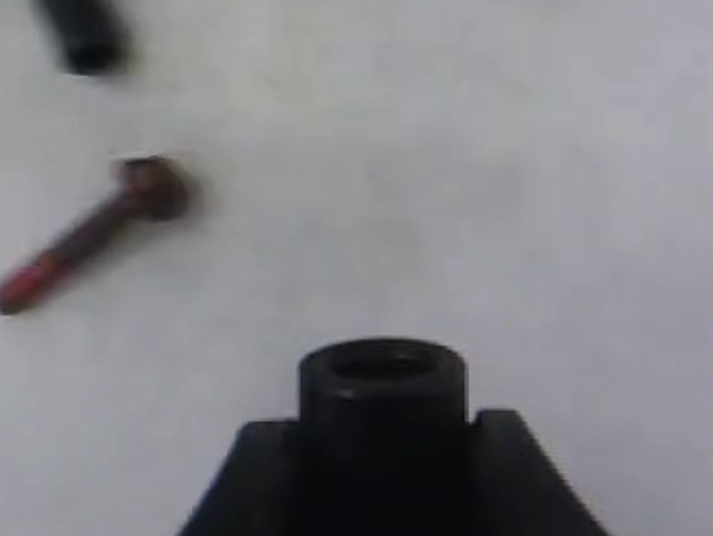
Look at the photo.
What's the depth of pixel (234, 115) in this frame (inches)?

about 10.0 inches

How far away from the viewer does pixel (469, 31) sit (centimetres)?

about 23.7 centimetres

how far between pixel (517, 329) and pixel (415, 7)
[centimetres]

about 7.8 centimetres

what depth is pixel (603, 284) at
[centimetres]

about 22.4 centimetres

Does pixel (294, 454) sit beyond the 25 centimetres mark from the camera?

no

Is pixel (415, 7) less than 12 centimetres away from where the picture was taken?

no

